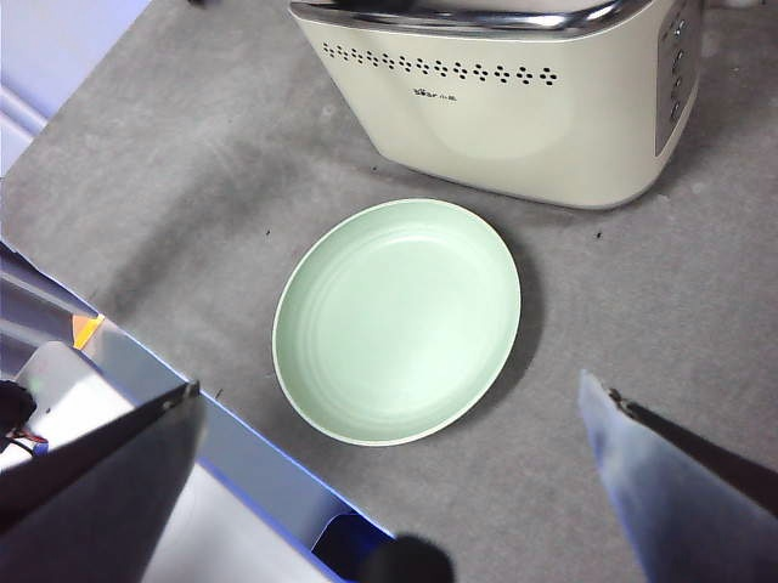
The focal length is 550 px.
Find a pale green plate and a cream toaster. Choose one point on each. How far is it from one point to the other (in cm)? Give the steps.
Pale green plate: pixel (395, 327), depth ≈ 42.6 cm
Cream toaster: pixel (554, 102), depth ≈ 31.0 cm
Gap across the image ≈ 16.2 cm
Depth gap = 42.6 - 31.0 = 11.6 cm
Straight-line distance = sqrt(gap across the image^2 + depth gap^2) = sqrt(16.2^2 + 11.6^2) = 19.9 cm
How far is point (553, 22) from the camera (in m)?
0.267
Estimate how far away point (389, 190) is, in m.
0.497
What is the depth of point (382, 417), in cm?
39.5
